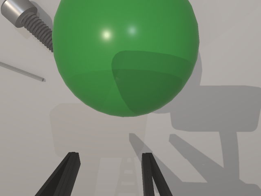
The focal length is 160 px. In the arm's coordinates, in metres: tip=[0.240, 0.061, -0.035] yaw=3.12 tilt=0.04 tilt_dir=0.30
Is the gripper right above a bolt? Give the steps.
Bolt: pixel (27, 19)
Going straight down, the gripper lands at: (120, 101)
Error right in the image ≈ -0.057 m
Error up in the image ≈ 0.068 m
Image right, in the arm's axes = (cos(yaw), sin(yaw)) = (cos(3.12), sin(3.12)) = (-1.000, 0.022)
Image up, in the arm's axes = (-sin(yaw), cos(yaw)) = (-0.022, -1.000)
Move = error right × image right + error up × image up = -0.057 × (-1.000, 0.022) + 0.068 × (-0.022, -1.000) = (0.056, -0.069) m
Target = tip + move = (0.240, 0.061) + (0.056, -0.069) = (0.296, -0.008) m
Length of the move = √(0.056² + (-0.069)²) = 0.089 m
Lined up (within 0.02 m)? 0.089 ≥ 0.02, so no
